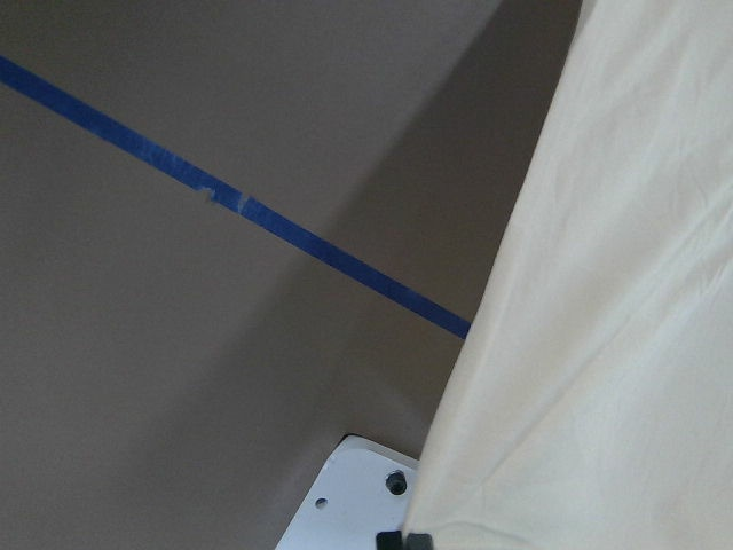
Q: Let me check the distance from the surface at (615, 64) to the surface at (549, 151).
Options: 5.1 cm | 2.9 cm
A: 5.1 cm
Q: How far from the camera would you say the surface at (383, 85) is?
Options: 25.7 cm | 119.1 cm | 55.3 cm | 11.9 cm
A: 25.7 cm
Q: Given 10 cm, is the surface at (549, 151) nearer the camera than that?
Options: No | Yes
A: No
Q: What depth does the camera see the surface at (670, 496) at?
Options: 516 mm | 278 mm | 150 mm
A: 278 mm
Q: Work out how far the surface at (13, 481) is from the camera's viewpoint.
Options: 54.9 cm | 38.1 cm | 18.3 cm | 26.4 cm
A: 26.4 cm
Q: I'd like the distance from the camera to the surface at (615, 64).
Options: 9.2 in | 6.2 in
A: 9.2 in
